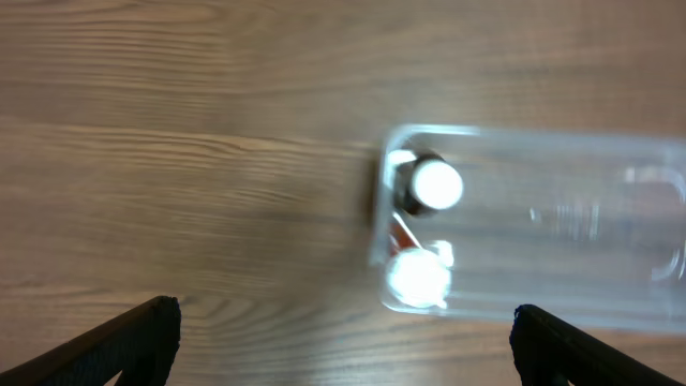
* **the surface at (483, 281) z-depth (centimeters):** 34.0
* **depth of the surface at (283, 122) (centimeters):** 33.7
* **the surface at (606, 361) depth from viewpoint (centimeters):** 6.4
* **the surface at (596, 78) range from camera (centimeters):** 32.9
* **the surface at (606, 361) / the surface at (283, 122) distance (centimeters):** 31.0
